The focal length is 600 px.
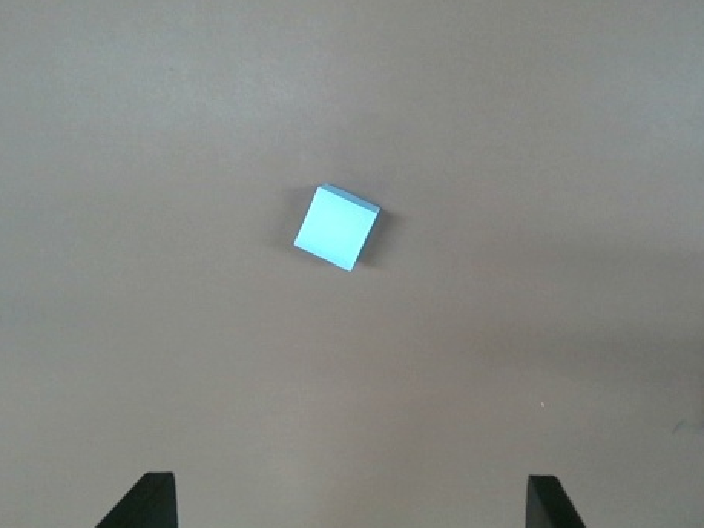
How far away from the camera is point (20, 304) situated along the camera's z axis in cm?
67.0

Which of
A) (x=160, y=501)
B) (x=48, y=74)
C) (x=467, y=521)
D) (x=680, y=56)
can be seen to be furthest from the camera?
(x=467, y=521)

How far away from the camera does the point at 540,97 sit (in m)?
0.578

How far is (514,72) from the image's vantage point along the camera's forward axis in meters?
0.576

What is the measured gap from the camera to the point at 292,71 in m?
0.597

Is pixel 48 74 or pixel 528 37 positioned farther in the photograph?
pixel 48 74

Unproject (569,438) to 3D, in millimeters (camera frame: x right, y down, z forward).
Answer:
(241, 193, 637)

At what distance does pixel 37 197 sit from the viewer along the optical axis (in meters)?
0.645

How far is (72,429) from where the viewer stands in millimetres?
692

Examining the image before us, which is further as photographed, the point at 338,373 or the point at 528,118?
the point at 338,373

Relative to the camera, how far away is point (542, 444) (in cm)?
64.1

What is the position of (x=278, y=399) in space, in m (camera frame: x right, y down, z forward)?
(-0.081, 0.151, 0.661)

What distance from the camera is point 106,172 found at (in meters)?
0.634

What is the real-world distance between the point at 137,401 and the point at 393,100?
17.03 inches

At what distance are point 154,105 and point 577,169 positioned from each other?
43.1 cm

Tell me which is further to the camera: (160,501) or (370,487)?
(370,487)

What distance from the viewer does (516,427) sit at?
0.641 metres

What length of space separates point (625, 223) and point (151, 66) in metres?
0.503

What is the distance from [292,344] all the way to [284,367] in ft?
0.092

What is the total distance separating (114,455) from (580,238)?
573 mm

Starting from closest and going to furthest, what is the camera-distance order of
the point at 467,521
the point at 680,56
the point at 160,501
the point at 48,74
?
the point at 160,501 < the point at 680,56 < the point at 48,74 < the point at 467,521

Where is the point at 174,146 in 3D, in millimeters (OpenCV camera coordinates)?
(-181, -119, 622)

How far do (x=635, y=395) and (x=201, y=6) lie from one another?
60.1cm
